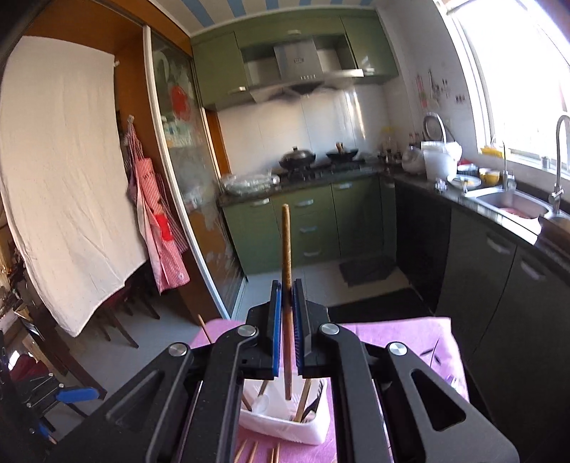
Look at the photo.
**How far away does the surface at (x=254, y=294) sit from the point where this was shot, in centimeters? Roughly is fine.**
Its depth is about 183 cm.

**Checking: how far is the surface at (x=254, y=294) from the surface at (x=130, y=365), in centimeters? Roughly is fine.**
It's about 126 cm.

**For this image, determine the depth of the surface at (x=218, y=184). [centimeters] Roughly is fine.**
The surface at (x=218, y=184) sits about 181 cm away.

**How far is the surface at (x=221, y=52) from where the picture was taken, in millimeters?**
1338 mm from the camera.

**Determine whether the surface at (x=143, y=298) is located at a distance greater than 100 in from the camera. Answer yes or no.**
no

